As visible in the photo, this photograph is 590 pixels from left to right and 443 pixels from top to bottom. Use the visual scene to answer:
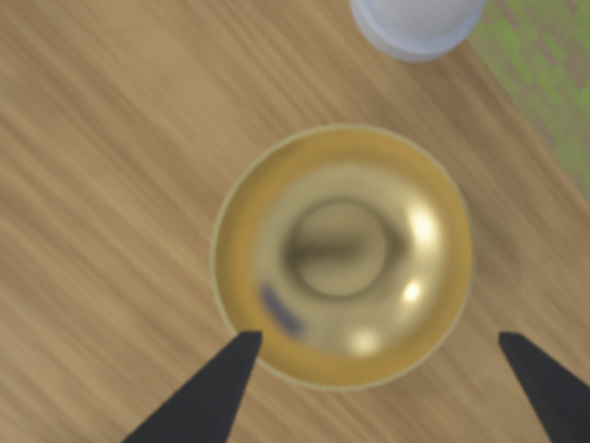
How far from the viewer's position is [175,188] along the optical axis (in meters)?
0.27

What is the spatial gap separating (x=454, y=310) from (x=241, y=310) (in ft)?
0.42

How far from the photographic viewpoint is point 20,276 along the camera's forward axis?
27.6cm

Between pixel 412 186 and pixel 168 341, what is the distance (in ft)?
0.62

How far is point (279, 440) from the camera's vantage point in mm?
288

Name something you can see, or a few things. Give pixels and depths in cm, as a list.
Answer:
- bowl (342, 256): 27.5 cm

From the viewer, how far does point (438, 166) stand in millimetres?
230

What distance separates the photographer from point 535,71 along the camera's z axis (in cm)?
110.8

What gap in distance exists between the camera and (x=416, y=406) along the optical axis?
289 mm

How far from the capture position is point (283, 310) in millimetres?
269

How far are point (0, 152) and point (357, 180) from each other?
21.3cm

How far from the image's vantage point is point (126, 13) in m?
0.27

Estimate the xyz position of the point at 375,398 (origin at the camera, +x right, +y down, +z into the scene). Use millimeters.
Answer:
(59, 128, 287)

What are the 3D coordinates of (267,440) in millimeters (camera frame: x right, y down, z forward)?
(-16, 150, 288)
